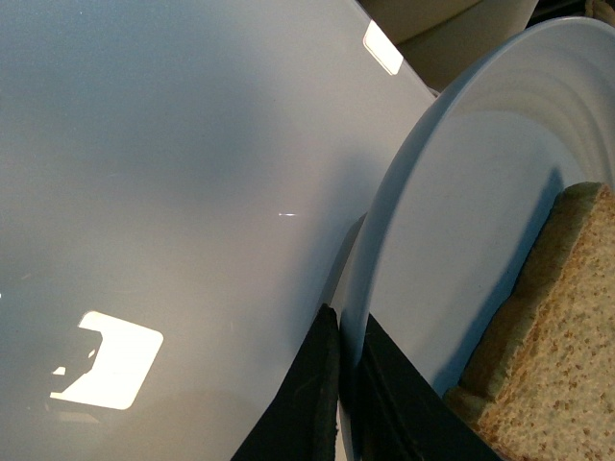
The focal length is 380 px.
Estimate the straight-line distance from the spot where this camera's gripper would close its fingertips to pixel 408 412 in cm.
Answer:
3.9

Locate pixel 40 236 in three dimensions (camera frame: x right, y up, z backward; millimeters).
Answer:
(-209, -1, -299)

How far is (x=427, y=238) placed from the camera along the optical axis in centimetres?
12.5

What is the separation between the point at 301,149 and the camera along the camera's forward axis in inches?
17.81

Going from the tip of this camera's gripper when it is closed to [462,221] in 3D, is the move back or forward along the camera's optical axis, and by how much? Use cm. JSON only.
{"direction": "forward", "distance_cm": 3.2}

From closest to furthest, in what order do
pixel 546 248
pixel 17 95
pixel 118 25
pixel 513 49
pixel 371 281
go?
1. pixel 371 281
2. pixel 513 49
3. pixel 546 248
4. pixel 17 95
5. pixel 118 25

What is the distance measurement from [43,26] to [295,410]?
36.7cm

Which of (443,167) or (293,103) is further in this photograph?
(293,103)

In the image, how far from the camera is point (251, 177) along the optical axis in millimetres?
412

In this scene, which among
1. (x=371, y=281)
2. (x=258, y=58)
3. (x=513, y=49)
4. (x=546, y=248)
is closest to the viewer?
(x=371, y=281)

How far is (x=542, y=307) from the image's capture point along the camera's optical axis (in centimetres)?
13.6

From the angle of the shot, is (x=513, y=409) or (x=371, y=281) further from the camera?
(x=513, y=409)

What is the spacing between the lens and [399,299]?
121 millimetres

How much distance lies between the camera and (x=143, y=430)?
0.347 m

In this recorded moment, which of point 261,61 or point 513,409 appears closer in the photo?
point 513,409

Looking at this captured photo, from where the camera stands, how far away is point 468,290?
14.0cm

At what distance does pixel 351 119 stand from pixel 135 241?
1.012ft

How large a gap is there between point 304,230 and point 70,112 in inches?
10.09

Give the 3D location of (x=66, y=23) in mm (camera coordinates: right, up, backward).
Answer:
(-195, 173, -308)

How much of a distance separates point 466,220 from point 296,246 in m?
0.321

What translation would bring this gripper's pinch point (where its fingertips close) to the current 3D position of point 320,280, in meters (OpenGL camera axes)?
(0.008, -0.034, -0.369)

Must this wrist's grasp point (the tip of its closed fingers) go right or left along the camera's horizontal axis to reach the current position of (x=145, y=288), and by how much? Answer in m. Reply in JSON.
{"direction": "left", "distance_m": 0.155}

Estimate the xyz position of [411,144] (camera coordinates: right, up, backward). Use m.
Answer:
(0.025, 0.022, -0.090)

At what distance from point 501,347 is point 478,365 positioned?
0.010m

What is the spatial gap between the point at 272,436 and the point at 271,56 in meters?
0.436

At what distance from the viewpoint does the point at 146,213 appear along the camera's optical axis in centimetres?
34.8

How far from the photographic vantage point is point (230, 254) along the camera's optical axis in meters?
0.398
